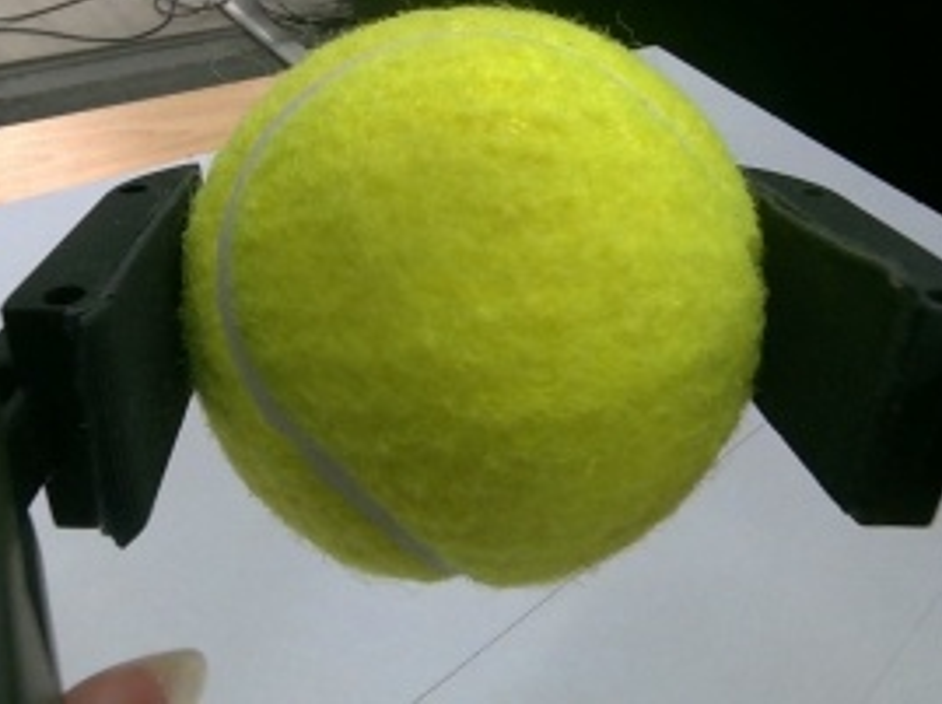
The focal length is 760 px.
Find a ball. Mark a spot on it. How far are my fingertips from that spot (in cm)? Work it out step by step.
Where the fingertips would meet: pixel (446, 251), depth ≈ 10.8 cm
Ball: pixel (478, 292), depth ≈ 7.6 cm
Ahead = object depth − fingertip depth = 7.6 − 10.8 = -3.2 cm
Right of the fingertips ≈ 0.2 cm
Down from the fingertips ≈ 0.5 cm
Distance = √(ahead² + right² + down²) = √((-3.2)² + 0.2² + 0.5²) = 3.2 cm
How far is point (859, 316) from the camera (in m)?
0.083
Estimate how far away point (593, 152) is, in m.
0.080
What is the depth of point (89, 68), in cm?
181.3
